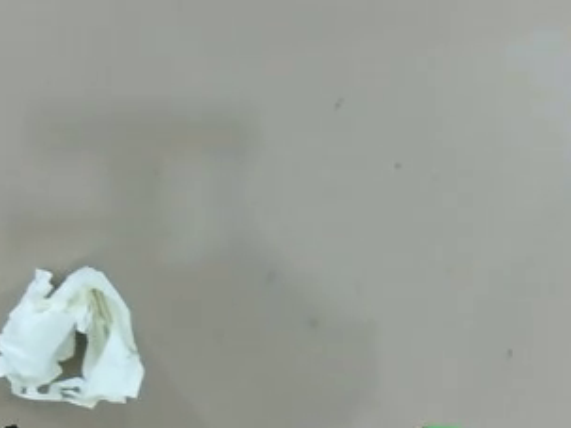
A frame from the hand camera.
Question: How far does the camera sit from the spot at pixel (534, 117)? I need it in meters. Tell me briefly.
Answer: The distance from the camera to the spot at pixel (534, 117) is 0.286 m.

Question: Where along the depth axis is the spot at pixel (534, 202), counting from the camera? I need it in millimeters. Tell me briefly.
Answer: Relative to the camera, the spot at pixel (534, 202) sits at a depth of 285 mm.

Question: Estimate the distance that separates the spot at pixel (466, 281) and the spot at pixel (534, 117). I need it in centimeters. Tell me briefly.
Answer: distance from the spot at pixel (466, 281) to the spot at pixel (534, 117) is roughly 7.8 cm

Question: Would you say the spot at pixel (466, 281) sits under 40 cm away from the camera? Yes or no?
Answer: Yes.

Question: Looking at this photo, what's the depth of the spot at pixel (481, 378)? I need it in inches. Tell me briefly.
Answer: Looking through the camera, the spot at pixel (481, 378) is about 11.0 in away.

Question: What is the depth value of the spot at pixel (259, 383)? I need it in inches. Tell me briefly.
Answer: The camera is separated from the spot at pixel (259, 383) by 10.1 in.

